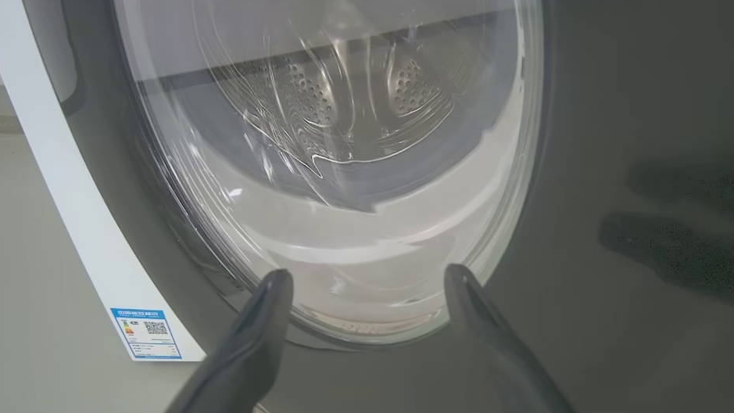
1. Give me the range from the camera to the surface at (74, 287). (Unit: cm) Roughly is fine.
The camera is 65 centimetres from the surface at (74, 287).
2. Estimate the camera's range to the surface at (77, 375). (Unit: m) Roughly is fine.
Around 0.52 metres.
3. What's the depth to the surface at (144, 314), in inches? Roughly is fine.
Its depth is about 19 inches.
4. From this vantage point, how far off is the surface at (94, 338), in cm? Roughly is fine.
Roughly 57 centimetres from the viewpoint.
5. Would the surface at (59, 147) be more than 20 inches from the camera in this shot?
no
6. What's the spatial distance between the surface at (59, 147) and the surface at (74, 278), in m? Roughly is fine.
They're about 0.42 metres apart.
